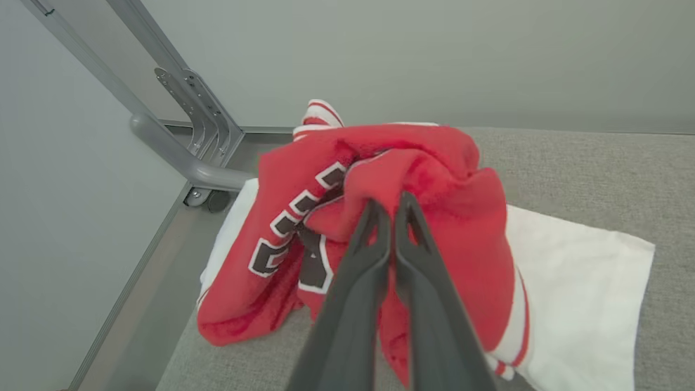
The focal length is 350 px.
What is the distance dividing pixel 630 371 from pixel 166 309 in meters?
0.717

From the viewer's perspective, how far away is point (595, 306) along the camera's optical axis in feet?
0.553

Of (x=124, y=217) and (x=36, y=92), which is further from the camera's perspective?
(x=124, y=217)

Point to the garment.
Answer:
[449, 181]

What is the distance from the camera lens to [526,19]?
0.425m

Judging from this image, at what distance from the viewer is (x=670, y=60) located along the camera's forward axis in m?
0.405

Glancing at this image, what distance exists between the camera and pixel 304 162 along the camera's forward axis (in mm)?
171

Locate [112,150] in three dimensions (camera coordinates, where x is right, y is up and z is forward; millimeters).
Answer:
(-376, 72, 578)

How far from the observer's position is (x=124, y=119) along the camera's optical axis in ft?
1.941

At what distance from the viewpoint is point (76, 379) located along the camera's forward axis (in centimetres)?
56.0

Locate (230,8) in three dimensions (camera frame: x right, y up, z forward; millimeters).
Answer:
(-186, 299, 551)

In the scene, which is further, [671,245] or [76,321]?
[76,321]

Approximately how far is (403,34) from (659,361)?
18.92 inches

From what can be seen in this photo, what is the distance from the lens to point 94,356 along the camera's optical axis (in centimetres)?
58.5

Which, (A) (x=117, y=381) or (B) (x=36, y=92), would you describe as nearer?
(B) (x=36, y=92)

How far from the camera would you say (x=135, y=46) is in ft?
1.970

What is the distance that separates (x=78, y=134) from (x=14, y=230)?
15.2 cm

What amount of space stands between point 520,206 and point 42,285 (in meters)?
0.622
